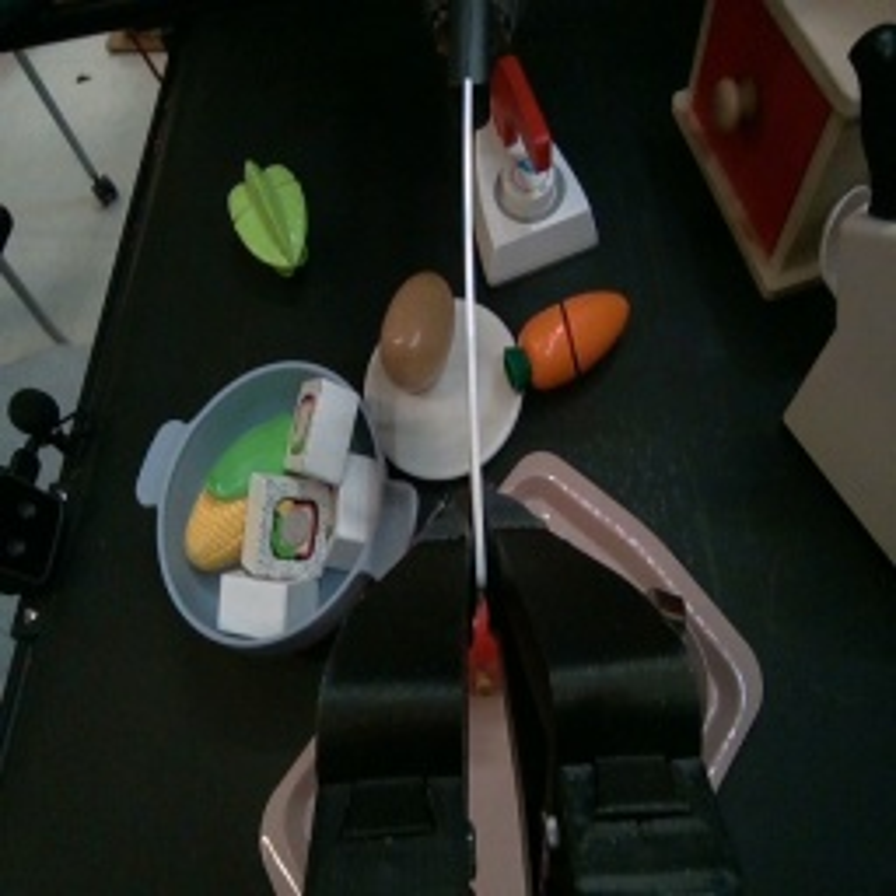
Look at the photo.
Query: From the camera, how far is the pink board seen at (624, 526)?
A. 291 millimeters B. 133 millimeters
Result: A
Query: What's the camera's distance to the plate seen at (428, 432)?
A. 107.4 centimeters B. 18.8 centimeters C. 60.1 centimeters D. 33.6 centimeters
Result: D
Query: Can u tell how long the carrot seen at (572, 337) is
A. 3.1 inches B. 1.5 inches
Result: A
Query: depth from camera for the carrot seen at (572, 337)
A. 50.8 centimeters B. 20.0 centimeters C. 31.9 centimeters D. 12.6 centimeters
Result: C
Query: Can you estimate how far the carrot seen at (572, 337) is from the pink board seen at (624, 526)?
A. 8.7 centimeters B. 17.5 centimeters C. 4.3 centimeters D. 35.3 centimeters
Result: A
